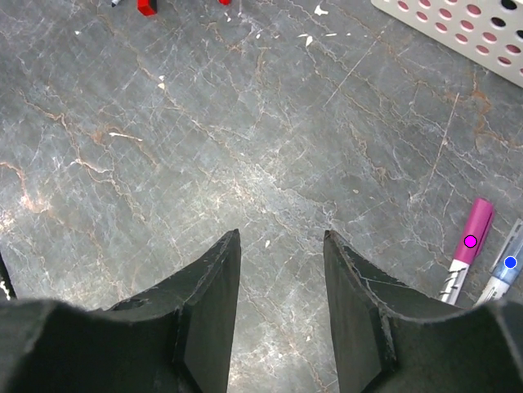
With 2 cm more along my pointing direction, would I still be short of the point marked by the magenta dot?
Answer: yes
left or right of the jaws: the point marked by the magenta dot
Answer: right
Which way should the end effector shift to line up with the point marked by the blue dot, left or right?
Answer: right
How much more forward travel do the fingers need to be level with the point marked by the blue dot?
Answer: roughly 2.4 cm
